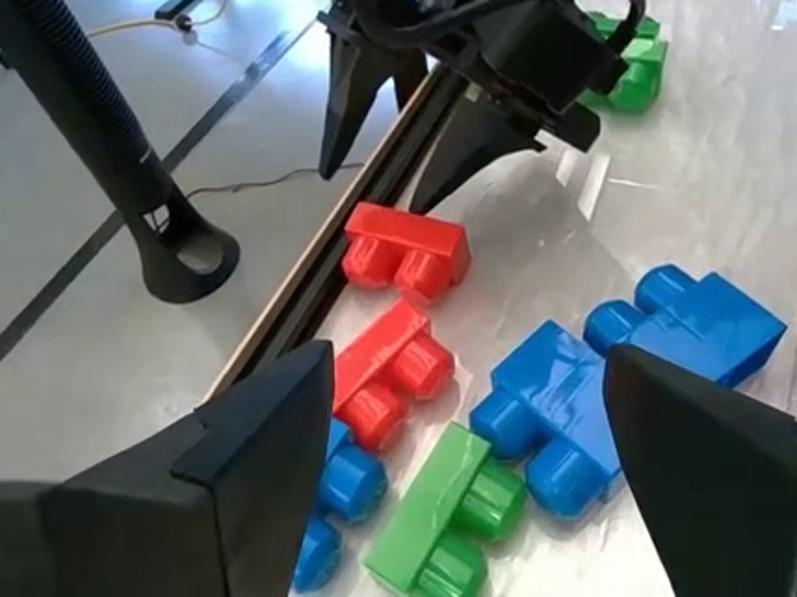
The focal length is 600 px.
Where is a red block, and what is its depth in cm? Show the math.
Pixel: (411, 252)
Opposite edges: (350, 239), (466, 271)
Size in pixels = √((466 − 350)² + (271 − 239)²) = 120 px
Actual size ≈ 6.4 cm
Distance from the camera = focal length × actual size ÷ size in pixels = 600 × 6.4 ÷ 120 = 32.0 cm
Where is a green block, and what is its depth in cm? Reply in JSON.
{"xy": [459, 506], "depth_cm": 22.5}
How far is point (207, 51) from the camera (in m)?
2.261
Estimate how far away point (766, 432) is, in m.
0.069
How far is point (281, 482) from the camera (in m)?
0.080
